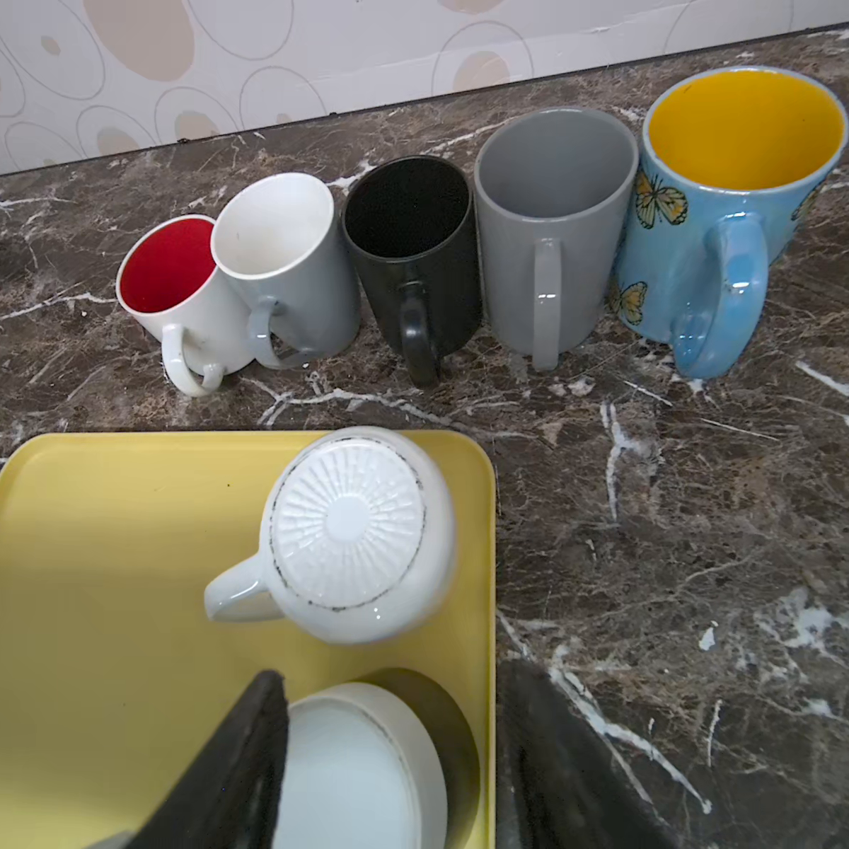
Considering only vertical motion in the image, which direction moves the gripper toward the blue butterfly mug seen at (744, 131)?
up
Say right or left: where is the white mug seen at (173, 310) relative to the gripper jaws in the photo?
left
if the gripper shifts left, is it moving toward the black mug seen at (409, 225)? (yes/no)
no
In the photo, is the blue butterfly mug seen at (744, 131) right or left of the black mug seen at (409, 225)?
right
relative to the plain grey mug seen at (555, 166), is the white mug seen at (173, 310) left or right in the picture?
left
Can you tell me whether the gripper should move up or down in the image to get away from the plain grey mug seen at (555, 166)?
down
